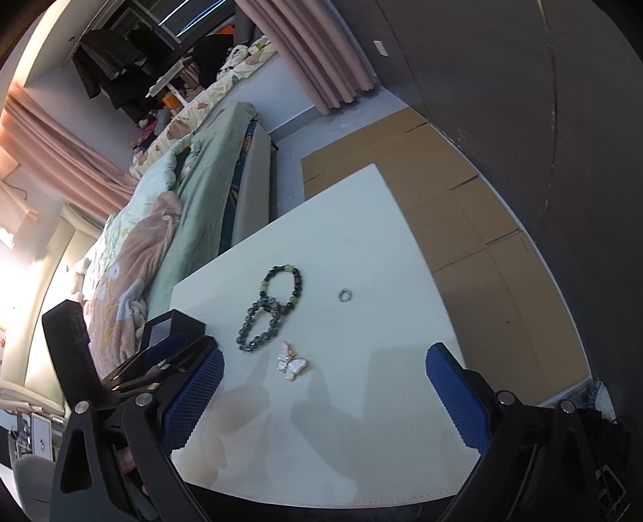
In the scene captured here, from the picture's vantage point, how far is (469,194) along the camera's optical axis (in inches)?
28.32

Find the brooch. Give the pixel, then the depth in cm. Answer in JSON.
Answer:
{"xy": [291, 366], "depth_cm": 23.5}

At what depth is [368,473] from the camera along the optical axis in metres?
0.147

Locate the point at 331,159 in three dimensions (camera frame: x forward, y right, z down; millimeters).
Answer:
(1226, 48, -517)

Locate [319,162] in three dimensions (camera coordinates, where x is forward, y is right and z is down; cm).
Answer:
(127.2, -1.2, -51.9)

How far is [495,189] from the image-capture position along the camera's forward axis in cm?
67.2

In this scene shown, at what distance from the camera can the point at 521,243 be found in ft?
1.811

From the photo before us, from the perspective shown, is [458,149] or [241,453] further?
[458,149]

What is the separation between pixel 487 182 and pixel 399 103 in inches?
32.07

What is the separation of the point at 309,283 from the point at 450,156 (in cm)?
86.6

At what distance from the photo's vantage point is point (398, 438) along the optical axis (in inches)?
6.04

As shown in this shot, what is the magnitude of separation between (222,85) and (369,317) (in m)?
1.768

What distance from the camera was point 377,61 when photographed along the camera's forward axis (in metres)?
1.097

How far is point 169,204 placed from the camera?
26.97 inches

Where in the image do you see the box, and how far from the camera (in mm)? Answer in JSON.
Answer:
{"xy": [174, 324], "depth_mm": 296}

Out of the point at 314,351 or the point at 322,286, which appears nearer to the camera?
the point at 314,351

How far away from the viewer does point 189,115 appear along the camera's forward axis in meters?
1.405

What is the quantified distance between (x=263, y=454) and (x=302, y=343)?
129 millimetres

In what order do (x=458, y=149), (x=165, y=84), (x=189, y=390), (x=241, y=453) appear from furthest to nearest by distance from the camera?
(x=165, y=84)
(x=458, y=149)
(x=241, y=453)
(x=189, y=390)
